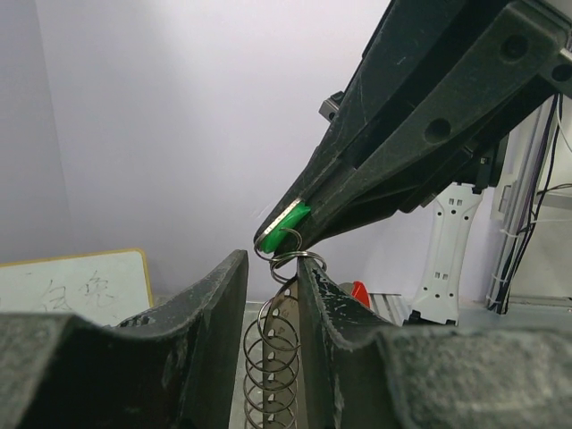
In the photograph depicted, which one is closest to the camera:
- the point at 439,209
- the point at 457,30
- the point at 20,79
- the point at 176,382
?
the point at 176,382

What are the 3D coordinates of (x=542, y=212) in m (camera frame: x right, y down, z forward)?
(0.537, -0.010, 0.721)

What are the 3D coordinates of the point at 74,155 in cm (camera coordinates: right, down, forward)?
(-47.5, -13.8, 78.2)

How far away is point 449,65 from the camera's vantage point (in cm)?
12.3

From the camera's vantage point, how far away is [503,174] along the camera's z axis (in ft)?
2.360

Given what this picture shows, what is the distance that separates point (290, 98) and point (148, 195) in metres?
0.386

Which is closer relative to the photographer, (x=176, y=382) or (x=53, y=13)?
(x=176, y=382)

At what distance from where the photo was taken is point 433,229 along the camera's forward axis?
0.492 metres

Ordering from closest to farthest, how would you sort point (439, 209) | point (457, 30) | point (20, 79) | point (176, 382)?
point (176, 382) → point (457, 30) → point (439, 209) → point (20, 79)

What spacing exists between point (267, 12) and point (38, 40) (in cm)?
46.6

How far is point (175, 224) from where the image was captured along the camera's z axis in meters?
0.818

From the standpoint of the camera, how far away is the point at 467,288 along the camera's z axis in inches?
32.00

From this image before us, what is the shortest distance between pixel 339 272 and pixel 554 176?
1.579ft

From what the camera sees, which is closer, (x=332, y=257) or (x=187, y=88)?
(x=187, y=88)

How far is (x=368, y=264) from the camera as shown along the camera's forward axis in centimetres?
82.1

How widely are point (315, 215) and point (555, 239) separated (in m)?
0.850

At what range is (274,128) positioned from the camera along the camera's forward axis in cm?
73.6

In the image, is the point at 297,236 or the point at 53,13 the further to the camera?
the point at 53,13

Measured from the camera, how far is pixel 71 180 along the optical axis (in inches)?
31.52

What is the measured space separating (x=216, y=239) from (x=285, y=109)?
1.101 feet

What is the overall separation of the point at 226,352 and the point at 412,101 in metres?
0.109

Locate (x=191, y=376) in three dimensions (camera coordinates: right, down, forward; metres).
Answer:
(-0.019, 0.033, 0.072)

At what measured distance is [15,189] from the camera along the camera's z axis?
67.9 centimetres
